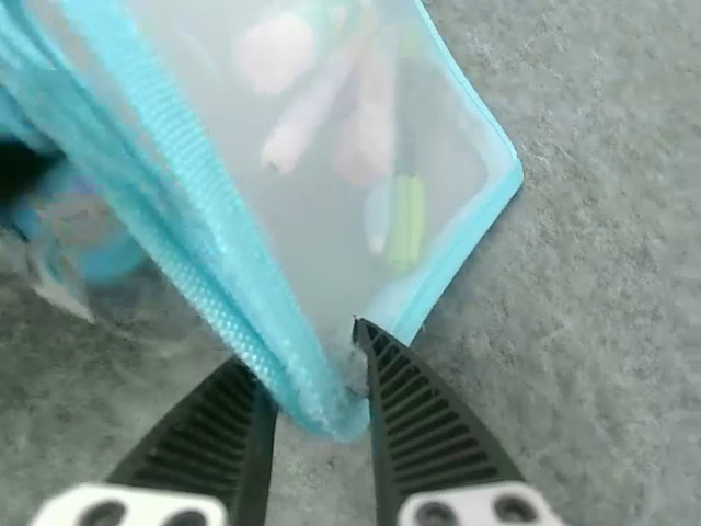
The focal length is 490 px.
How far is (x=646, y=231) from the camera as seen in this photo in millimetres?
267

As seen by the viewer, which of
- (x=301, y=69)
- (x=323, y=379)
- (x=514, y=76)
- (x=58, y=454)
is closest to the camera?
(x=323, y=379)

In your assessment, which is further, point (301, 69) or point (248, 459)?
point (301, 69)

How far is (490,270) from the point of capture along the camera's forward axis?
0.778 feet

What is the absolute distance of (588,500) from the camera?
221mm

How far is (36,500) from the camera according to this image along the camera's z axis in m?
0.174

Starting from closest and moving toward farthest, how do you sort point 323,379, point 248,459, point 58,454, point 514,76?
point 248,459, point 323,379, point 58,454, point 514,76

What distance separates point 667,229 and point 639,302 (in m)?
0.050

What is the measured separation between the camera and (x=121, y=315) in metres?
0.195

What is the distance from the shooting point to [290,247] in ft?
0.649

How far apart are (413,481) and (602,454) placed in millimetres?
185

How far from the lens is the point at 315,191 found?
20.6 centimetres

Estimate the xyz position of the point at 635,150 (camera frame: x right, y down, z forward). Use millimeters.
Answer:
(156, -64, 281)

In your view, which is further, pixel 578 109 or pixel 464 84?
pixel 578 109

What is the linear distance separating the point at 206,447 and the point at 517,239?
195mm

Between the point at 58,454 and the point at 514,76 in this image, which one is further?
the point at 514,76

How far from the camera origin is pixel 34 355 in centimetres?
18.5

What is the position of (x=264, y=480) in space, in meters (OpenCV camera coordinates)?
(-0.019, 0.042, 0.095)

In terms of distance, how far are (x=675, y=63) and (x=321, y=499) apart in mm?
327

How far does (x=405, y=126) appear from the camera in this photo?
226mm

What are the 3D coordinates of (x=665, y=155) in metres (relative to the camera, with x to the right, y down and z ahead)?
(0.176, -0.063, 0.286)

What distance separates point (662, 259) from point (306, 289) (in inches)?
7.70

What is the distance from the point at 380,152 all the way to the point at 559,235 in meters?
0.104
